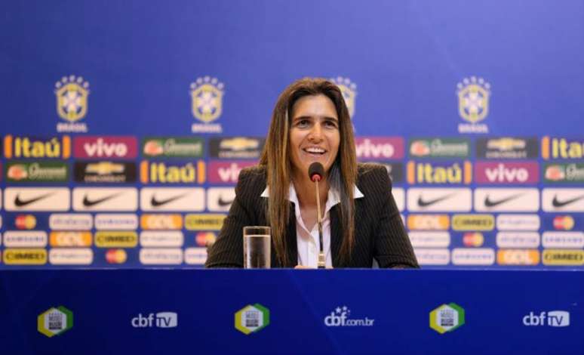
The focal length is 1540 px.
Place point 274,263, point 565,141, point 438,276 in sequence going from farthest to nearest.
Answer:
point 565,141 > point 274,263 > point 438,276

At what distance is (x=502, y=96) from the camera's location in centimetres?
925

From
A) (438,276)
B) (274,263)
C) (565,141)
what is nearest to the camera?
(438,276)

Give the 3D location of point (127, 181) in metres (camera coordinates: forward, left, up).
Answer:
(9.31, 1.00, -0.03)

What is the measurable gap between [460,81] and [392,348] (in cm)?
599

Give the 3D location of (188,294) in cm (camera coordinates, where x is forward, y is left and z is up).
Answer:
(344, 23, -26)

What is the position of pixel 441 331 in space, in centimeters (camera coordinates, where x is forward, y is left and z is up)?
(339, -33, -34)

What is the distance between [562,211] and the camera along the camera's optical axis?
920 centimetres

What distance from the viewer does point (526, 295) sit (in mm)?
3420

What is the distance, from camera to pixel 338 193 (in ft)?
17.7

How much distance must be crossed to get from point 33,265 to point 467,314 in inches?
246

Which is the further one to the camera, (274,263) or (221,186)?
(221,186)

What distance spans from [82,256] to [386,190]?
13.6ft

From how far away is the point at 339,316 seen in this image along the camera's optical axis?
3422 mm

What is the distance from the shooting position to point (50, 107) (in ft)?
30.7

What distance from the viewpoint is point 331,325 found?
3408mm

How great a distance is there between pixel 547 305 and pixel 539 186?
19.3ft

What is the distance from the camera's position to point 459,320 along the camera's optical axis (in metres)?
3.41

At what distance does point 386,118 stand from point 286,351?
594 centimetres

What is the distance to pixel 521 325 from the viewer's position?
11.1 ft

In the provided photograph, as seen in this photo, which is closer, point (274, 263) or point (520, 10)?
point (274, 263)

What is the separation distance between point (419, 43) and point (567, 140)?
3.46 feet

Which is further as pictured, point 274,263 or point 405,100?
point 405,100
